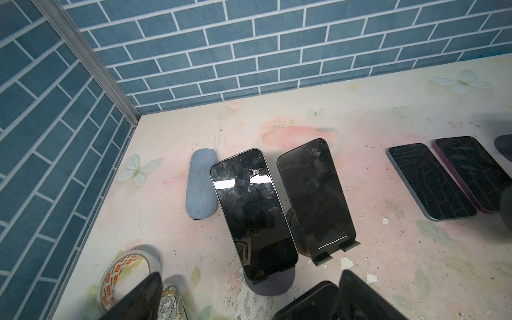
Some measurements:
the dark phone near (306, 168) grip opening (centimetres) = 7.2
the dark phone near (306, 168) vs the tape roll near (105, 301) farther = tape roll
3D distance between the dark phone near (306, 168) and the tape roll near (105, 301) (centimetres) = 36.2
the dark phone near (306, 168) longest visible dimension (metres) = 0.145
